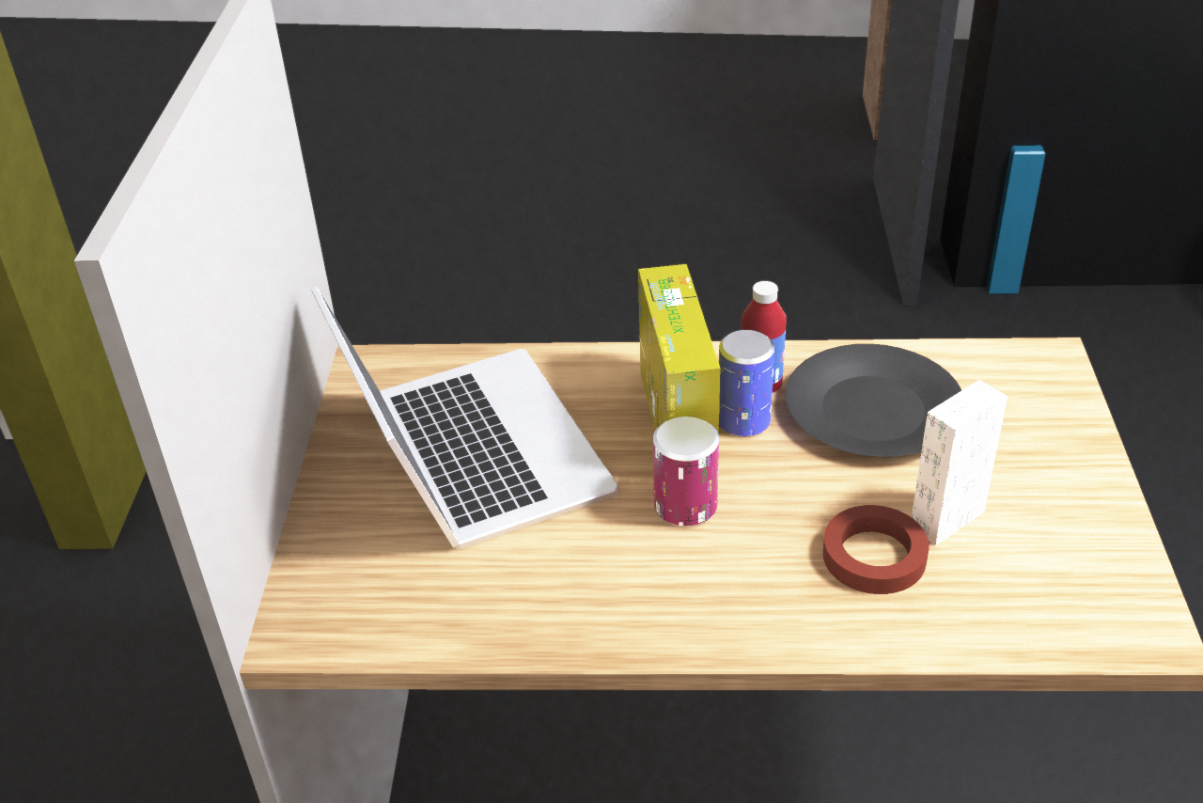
I'd like the distance from the camera to the point at (1132, 492). Tell me briefly.
Roughly 5.1 feet.
What depth does the camera see the point at (18, 377) at? Answer in a sentence.
The camera is 7.7 feet from the point at (18, 377).
Q: distance between the point at (313, 116) and the laptop at (484, 443)? Answer in a sentence.
That's roughly 8.5 feet.
Tell me the distance from the camera to the point at (459, 531). Answer in a sentence.
I'd say 5.1 feet.
Quick one: depth of the plate at (867, 398)? Tell me briefly.
Roughly 5.6 feet from the viewpoint.
What's the depth of the laptop at (484, 443) in this frame? Tell me briefly.
About 5.4 feet.
